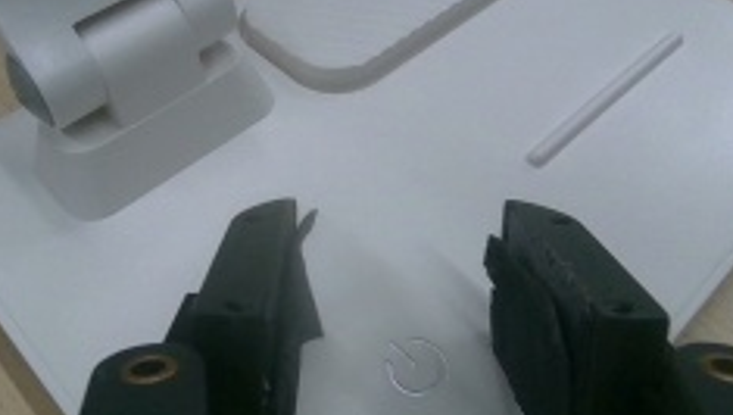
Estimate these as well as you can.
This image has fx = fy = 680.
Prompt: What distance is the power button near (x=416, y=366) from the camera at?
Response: Somewhere near 10.7 centimetres.

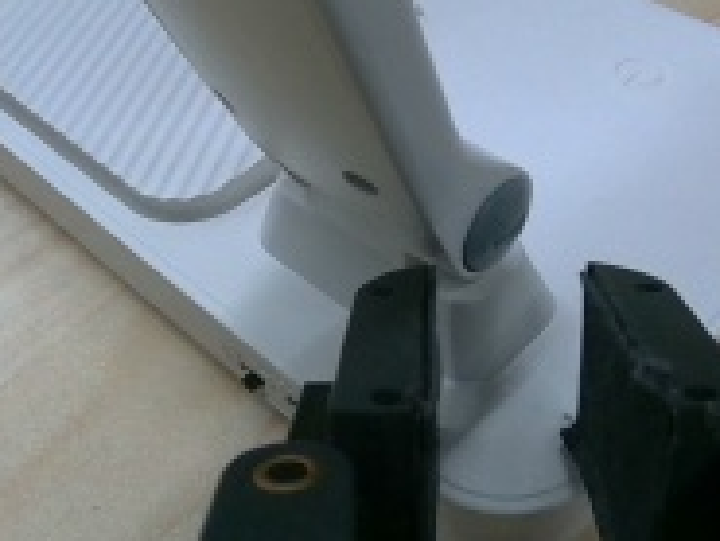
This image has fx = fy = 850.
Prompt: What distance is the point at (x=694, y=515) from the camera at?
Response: Somewhere near 7.0 centimetres.

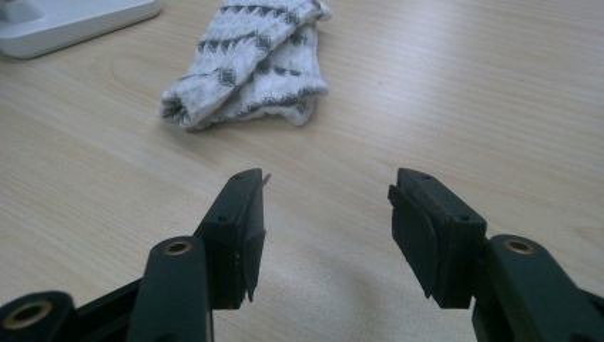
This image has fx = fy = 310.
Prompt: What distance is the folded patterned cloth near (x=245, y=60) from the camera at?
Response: Somewhere near 17.2 centimetres.

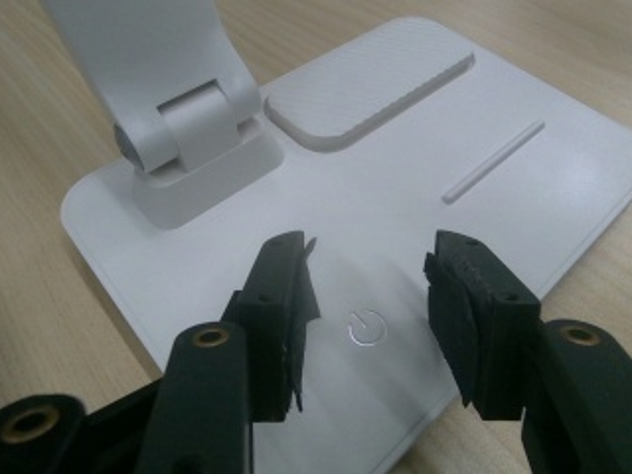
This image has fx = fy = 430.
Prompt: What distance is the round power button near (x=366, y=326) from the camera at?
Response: Somewhere near 10.9 centimetres.

